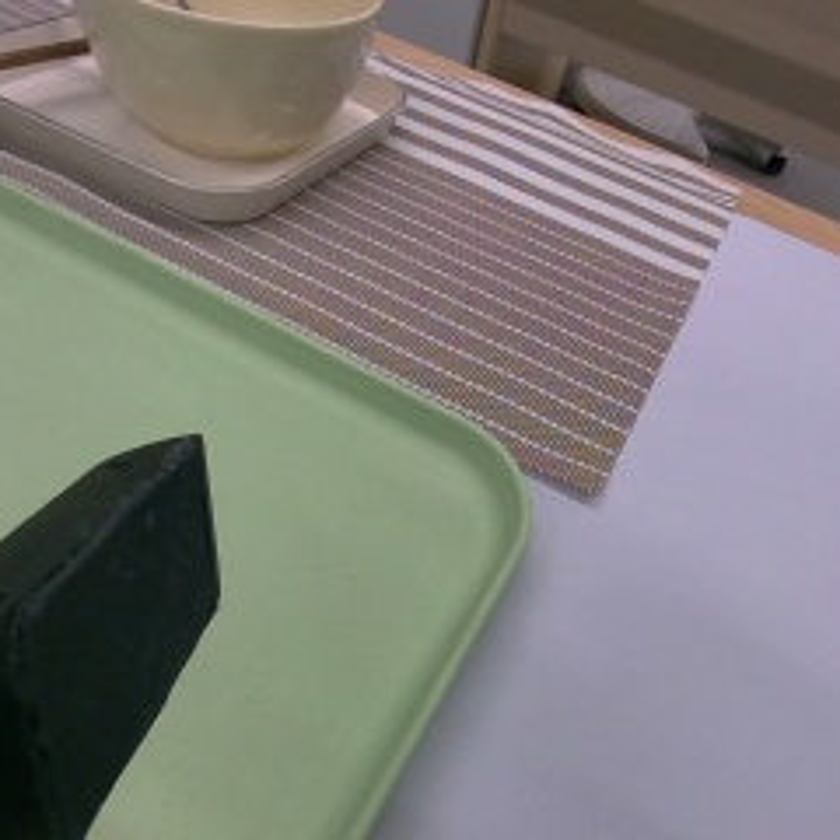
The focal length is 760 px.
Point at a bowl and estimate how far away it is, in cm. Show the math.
Position in the image: (229, 71)
Edges: (106, 78), (355, 78)
Span in the image = 355 - 106 = 249 px
Actual span ≈ 9.4 cm
Depth = focal length · actual span / span in the image = 760 · 9.4 / 249 = 28.7 cm
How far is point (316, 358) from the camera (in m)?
0.234
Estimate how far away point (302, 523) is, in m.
0.200
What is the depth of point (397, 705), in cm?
17.1
